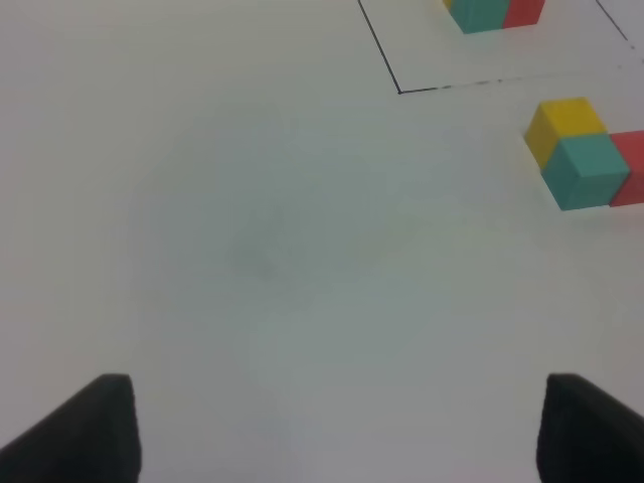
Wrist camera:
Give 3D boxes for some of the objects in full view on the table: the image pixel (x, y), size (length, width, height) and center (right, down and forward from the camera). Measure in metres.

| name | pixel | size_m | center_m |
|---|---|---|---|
| green cube | [588, 170] | [0.041, 0.038, 0.040] | [0.196, -0.049, 0.460] |

